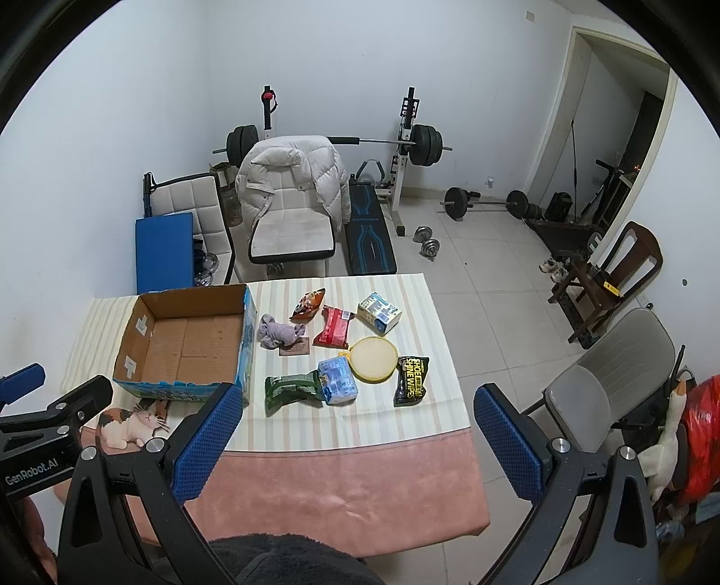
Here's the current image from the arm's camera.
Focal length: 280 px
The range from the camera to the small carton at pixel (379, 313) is 637 millimeters.
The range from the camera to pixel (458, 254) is 1911 millimeters.
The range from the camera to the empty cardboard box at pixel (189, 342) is 591 millimeters.
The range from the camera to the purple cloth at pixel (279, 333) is 598 millimeters.
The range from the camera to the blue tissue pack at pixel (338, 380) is 549 millimeters.
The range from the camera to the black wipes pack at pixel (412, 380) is 566 millimeters.
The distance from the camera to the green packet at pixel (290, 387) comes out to 519 millimeters.
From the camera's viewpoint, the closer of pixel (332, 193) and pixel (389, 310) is pixel (389, 310).
